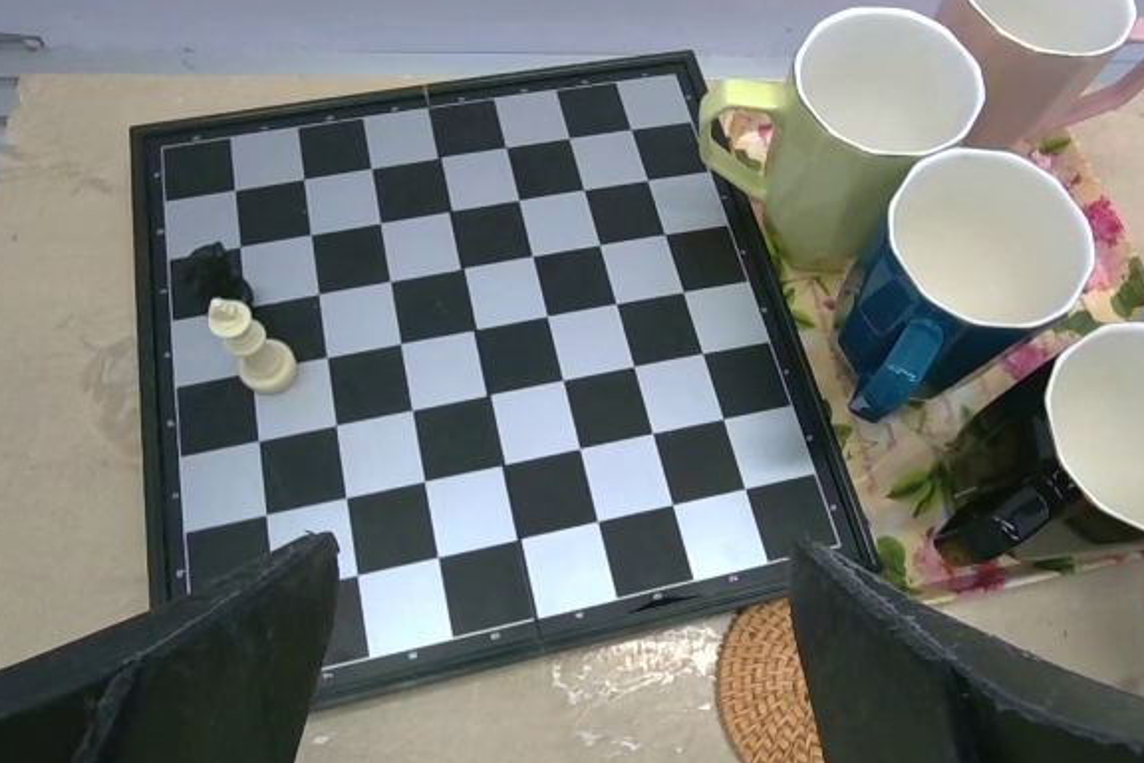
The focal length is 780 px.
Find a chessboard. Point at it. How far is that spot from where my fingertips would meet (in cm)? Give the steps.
Where the fingertips would meet: at (561, 557), depth ≈ 14.8 cm
Chessboard: at (549, 428), depth ≈ 36.5 cm
Ahead = object depth − fingertip depth = 36.5 − 14.8 = 21.7 cm
Right of the fingertips ≈ -1.8 cm
Down from the fingertips ≈ -2.5 cm
Straight-line distance = √(ahead² + right² + down²) = √(21.7² + (-1.8)² + (-2.5)²) = 21.9 cm
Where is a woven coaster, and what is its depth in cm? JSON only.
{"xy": [761, 692], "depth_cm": 34.5}
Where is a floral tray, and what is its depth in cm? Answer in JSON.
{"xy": [890, 454], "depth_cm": 39.1}
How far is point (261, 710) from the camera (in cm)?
11.4
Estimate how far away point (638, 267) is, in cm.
40.0
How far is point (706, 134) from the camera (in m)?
0.365
